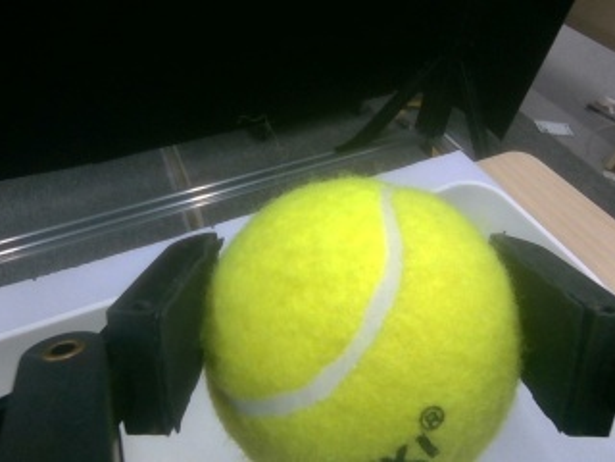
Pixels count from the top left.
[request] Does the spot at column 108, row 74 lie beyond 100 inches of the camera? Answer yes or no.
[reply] no
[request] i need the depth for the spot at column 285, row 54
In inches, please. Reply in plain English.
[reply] The z-distance from the camera to the spot at column 285, row 54 is 48.8 inches.
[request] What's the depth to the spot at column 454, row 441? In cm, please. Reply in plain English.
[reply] The camera is separated from the spot at column 454, row 441 by 7.2 centimetres.
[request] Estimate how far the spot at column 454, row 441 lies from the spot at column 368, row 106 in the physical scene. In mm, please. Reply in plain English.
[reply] Taking depth into account, the spot at column 368, row 106 and the spot at column 454, row 441 are 1659 millimetres apart.
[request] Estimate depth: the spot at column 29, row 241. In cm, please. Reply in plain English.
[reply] The spot at column 29, row 241 sits 111.9 centimetres from the camera.
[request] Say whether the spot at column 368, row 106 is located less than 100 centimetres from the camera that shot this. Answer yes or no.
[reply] no
